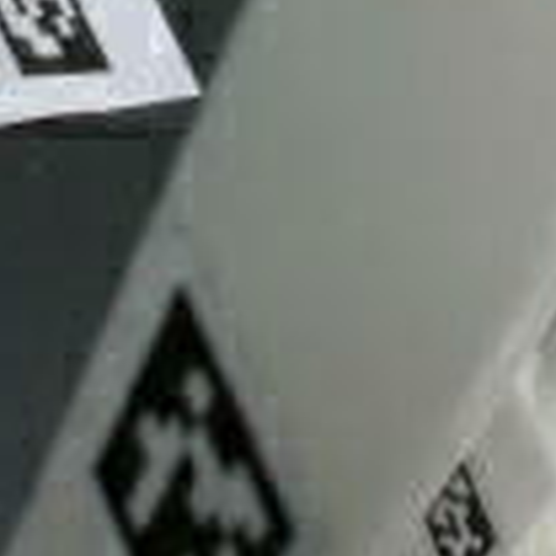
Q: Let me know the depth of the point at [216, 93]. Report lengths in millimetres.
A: 87 millimetres
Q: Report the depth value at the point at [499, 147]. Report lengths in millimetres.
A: 72 millimetres
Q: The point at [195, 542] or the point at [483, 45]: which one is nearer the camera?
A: the point at [483, 45]
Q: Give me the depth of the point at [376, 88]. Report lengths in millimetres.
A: 78 millimetres
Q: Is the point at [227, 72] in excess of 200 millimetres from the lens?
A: nope
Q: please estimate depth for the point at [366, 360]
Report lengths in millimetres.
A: 82 millimetres
